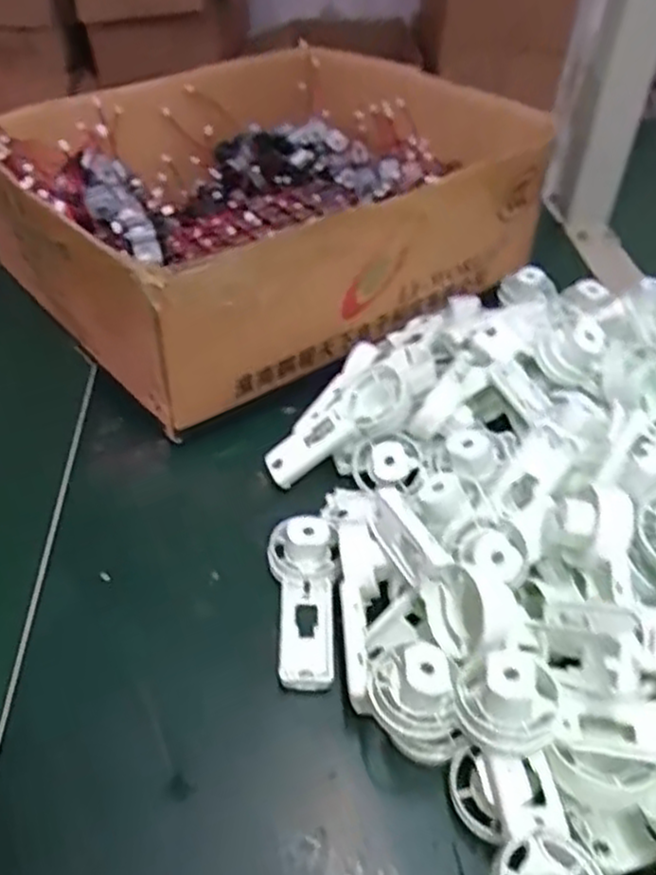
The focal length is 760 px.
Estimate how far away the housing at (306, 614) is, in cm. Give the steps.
Edge pixels: (298, 516), (313, 692)
Real span ~ 8.8 cm
Span in the image = sqrt((313 - 298)**2 + (692 - 516)**2) = 177 px
Depth = focal length * real span / span in the image = 760 * 8.8 / 177 = 37.8 cm
